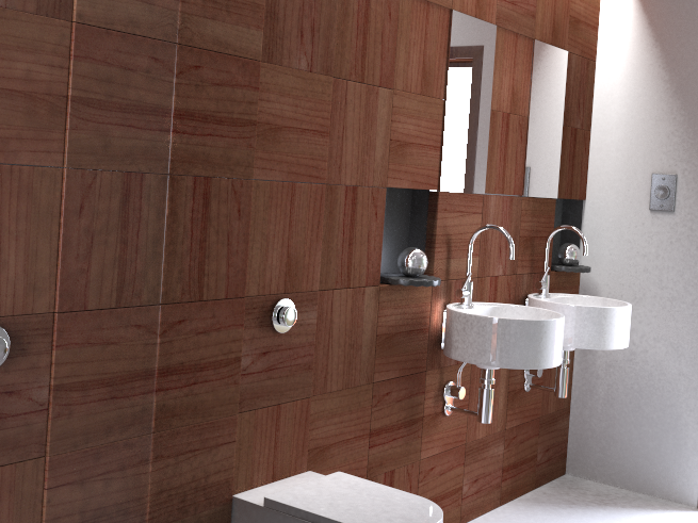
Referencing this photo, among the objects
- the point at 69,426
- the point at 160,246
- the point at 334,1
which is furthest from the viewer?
the point at 160,246

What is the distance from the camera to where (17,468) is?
208 centimetres

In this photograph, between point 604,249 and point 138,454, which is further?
point 138,454

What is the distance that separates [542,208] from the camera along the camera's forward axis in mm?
1699

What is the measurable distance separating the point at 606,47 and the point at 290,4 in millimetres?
753

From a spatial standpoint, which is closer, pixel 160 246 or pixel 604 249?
pixel 604 249

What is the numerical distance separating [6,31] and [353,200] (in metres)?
0.79

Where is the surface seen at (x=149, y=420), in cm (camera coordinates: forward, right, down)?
(235, -48, 38)

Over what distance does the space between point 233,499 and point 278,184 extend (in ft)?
2.38

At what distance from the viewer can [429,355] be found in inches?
73.2

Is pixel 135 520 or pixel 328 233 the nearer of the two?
pixel 328 233

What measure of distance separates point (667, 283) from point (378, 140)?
2.15 feet

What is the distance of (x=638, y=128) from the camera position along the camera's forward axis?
1.59m

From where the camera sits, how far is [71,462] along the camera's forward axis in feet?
7.14

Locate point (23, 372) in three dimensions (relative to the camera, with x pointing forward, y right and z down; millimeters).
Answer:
(2060, -693, 235)

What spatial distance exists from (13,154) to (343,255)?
2.35 feet

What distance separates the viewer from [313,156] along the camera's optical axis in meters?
2.02

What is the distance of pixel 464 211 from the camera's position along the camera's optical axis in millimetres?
1801

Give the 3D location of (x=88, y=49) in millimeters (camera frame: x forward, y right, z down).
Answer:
(2081, -573, -468)

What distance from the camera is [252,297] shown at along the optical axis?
2145 mm

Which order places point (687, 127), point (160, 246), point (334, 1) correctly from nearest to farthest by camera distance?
1. point (687, 127)
2. point (334, 1)
3. point (160, 246)

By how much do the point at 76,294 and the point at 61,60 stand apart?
0.52m

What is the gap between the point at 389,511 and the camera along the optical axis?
193cm
